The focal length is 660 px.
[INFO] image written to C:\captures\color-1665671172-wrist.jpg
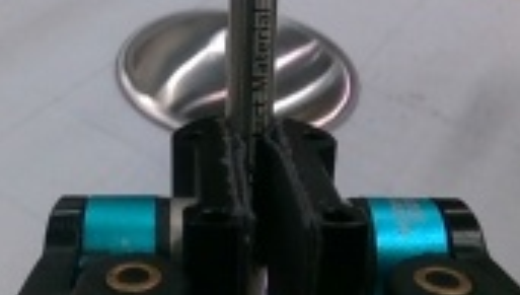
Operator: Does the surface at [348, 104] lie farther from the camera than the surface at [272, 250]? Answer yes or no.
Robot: yes
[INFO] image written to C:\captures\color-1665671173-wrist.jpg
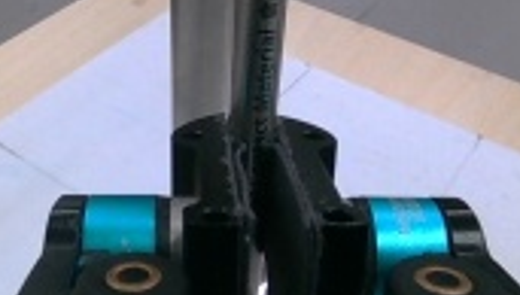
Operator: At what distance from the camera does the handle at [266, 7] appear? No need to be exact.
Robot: Close to 10 cm.
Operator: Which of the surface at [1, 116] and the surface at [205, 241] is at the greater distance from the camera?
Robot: The surface at [1, 116] is the farther one.
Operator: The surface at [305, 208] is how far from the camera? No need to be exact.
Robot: 9 cm.
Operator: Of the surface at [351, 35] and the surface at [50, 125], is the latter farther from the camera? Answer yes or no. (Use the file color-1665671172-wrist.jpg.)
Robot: no
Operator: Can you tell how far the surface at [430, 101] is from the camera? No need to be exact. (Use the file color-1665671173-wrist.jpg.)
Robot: Its depth is about 50 cm.
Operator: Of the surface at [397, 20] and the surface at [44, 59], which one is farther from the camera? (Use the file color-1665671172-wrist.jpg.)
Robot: The more distant is the surface at [397, 20].
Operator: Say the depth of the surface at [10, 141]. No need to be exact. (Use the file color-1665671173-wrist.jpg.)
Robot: About 40 cm.
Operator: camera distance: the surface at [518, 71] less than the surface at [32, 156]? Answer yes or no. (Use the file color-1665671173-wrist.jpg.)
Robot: no
